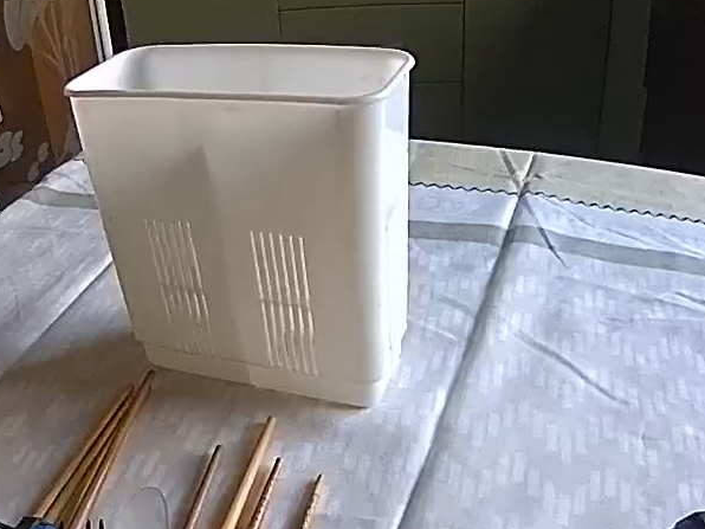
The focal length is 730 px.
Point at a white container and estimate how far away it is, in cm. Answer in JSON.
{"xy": [247, 174], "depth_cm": 28.1}
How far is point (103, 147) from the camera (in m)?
0.294
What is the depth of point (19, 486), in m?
0.316
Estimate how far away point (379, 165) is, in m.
0.270
